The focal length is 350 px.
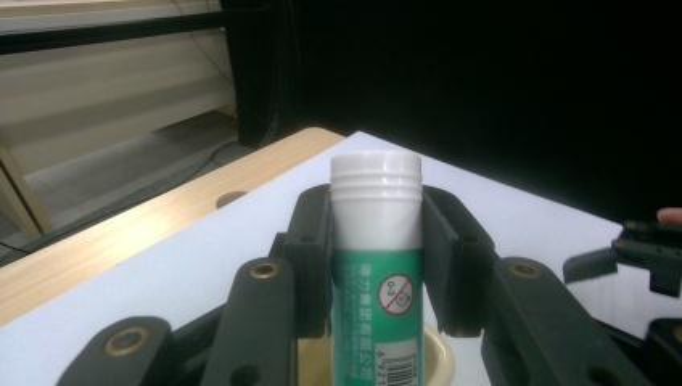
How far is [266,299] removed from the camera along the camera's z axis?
61 mm

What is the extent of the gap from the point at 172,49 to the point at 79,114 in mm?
438

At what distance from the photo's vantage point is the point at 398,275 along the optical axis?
0.285 ft

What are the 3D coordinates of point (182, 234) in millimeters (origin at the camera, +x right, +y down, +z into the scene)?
(-166, 43, 365)

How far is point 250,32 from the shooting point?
52.75 inches

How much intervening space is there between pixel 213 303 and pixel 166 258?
0.253 feet

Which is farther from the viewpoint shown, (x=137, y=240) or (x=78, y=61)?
(x=78, y=61)

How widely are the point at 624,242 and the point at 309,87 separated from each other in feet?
3.871

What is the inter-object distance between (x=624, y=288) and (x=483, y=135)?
2.000ft

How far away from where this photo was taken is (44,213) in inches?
49.12

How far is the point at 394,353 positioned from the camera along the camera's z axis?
0.277ft

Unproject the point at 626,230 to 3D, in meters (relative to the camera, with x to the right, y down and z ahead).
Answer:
(0.232, 0.031, 0.282)

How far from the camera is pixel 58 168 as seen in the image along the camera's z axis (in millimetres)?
1603

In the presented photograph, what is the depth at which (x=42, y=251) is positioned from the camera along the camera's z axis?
0.361 meters

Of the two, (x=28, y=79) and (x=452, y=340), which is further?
(x=28, y=79)

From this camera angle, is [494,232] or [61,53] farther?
[61,53]

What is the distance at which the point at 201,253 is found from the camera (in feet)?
1.130

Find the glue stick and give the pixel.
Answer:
[378, 188]
